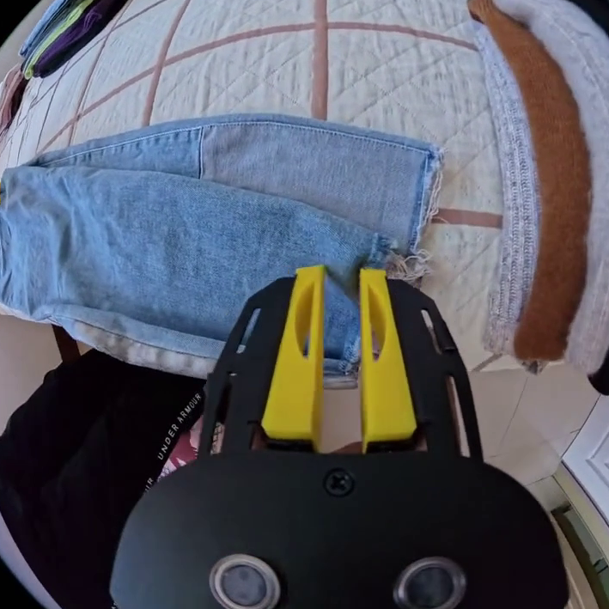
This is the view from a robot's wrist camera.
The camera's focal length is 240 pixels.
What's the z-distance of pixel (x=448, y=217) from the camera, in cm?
approx. 16.9cm
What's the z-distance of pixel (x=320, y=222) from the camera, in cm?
approx. 16.7cm
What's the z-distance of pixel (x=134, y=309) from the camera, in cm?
approx. 21.4cm
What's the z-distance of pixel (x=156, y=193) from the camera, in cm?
approx. 18.5cm
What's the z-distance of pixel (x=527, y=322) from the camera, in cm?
approx. 13.0cm
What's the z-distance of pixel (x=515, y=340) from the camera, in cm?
approx. 14.4cm
